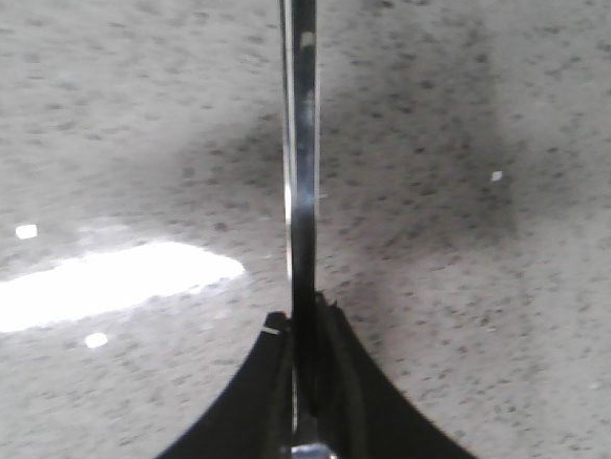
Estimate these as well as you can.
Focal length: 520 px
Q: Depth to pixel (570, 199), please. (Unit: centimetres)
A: 18.0 centimetres
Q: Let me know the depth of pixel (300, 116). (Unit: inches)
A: 3.5 inches
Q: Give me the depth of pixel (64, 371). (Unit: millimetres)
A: 181 millimetres
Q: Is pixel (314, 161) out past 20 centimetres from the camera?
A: no
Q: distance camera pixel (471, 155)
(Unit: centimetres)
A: 17.4 centimetres
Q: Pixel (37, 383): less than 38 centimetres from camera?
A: yes
